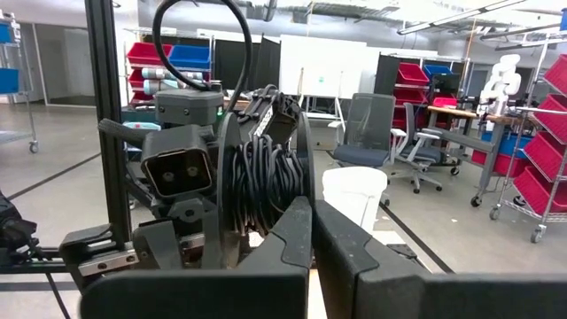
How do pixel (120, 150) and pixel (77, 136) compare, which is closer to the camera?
pixel (120, 150)
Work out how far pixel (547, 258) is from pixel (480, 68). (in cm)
363 centimetres
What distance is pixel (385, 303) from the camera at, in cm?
5 centimetres
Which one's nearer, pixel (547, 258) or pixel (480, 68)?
pixel (547, 258)
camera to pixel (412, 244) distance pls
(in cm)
233 centimetres
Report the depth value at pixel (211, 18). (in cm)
501 centimetres
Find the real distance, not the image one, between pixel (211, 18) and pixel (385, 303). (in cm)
572 centimetres
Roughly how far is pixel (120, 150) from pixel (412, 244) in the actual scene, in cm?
232 centimetres
